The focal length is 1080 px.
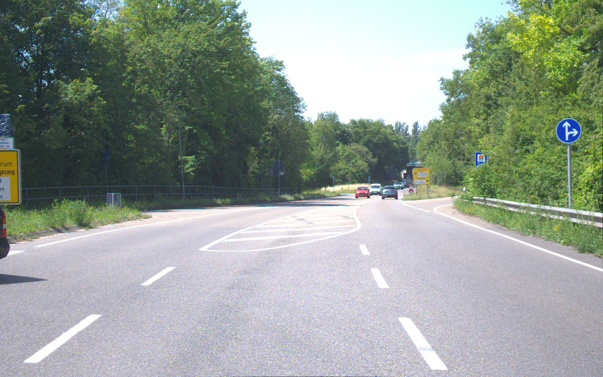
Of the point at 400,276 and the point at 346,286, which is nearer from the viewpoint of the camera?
the point at 346,286

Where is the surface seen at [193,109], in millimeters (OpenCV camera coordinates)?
(-7186, -5056, 73008)

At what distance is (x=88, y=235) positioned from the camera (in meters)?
25.6

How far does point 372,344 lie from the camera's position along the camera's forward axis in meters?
9.47

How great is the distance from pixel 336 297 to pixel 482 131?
51.0 meters

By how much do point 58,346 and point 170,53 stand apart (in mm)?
60993

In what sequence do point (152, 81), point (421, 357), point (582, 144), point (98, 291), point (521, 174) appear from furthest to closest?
point (152, 81) → point (521, 174) → point (582, 144) → point (98, 291) → point (421, 357)

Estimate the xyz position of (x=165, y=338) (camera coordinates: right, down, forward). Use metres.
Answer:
(-1.20, 1.36, 9.61)

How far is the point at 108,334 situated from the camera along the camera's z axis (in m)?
9.93

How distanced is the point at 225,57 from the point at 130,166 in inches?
431

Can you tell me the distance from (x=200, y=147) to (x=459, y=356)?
6977 centimetres

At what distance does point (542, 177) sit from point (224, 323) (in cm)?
2651

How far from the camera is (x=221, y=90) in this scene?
73.0 metres

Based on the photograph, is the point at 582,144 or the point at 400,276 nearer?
the point at 400,276

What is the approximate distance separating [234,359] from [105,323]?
7.67 ft

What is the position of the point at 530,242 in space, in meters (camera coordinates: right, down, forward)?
(5.19, 1.29, 24.19)

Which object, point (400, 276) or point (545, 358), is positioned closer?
point (545, 358)

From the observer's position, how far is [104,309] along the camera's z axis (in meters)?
11.6

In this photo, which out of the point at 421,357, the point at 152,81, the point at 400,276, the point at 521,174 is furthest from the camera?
the point at 152,81

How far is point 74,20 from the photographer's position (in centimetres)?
5916

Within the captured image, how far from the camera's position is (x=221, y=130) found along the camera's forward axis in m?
78.5

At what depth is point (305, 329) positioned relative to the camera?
1038 cm

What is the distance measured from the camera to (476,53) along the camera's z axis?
213 ft
